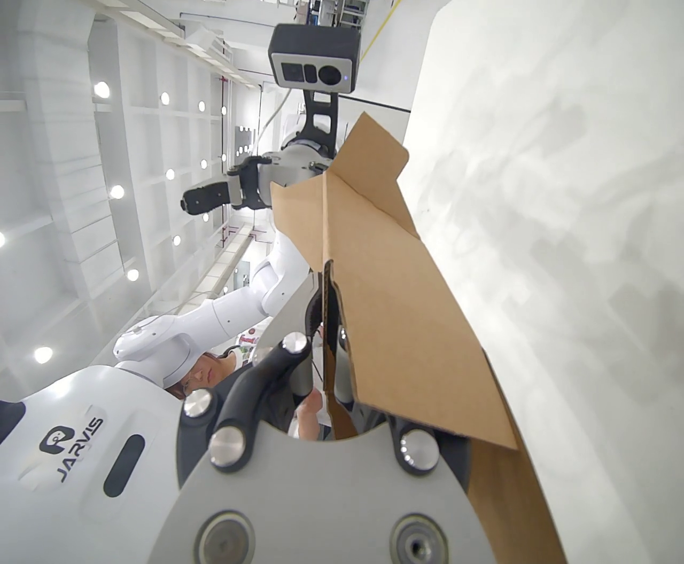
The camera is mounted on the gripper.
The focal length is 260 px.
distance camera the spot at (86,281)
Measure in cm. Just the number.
375.8
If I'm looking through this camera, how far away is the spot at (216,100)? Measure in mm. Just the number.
6361
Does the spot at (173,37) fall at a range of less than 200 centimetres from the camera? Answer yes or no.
No.
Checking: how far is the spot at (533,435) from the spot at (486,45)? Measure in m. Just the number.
0.453
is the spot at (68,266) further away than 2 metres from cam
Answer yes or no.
Yes.
